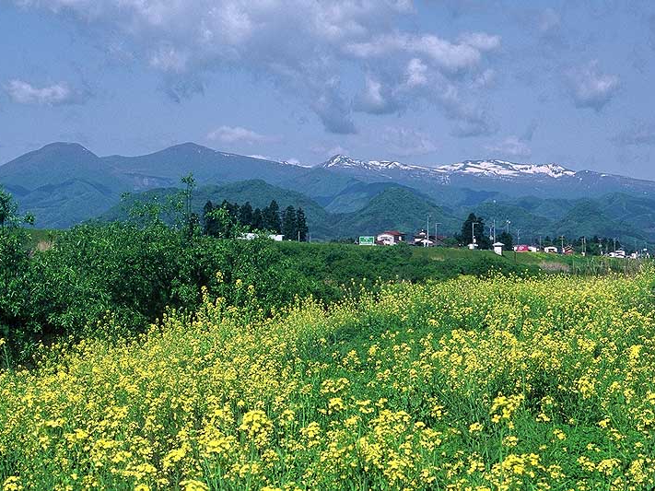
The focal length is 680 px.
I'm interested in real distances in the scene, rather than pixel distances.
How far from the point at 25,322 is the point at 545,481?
17986mm

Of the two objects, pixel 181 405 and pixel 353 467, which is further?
pixel 181 405

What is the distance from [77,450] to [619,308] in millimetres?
10871

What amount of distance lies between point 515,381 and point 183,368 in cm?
596

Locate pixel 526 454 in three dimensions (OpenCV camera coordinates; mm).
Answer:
(1892, 1989, 6451)

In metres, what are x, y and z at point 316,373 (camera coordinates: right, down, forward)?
(-0.17, 2.00, 10.66)

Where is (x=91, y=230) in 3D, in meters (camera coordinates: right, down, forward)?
(-10.06, -0.63, 29.28)

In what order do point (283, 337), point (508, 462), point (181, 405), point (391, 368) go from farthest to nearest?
point (283, 337), point (391, 368), point (181, 405), point (508, 462)

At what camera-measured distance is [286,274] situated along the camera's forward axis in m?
27.4

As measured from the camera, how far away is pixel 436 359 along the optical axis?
1006 centimetres

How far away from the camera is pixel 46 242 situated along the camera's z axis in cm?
6594

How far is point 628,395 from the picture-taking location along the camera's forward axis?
798cm

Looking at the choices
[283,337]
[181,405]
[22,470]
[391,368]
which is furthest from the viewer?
[283,337]

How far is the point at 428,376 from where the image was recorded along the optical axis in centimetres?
920

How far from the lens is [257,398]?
28.4 feet

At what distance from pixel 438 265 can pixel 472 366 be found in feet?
189

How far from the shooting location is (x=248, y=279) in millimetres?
24556

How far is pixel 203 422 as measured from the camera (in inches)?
331

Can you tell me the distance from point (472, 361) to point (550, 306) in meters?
6.54

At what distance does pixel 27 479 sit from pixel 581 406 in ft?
21.1

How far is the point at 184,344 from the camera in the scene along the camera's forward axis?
1417 cm

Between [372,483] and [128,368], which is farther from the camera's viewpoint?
[128,368]

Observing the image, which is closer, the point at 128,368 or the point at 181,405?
the point at 181,405
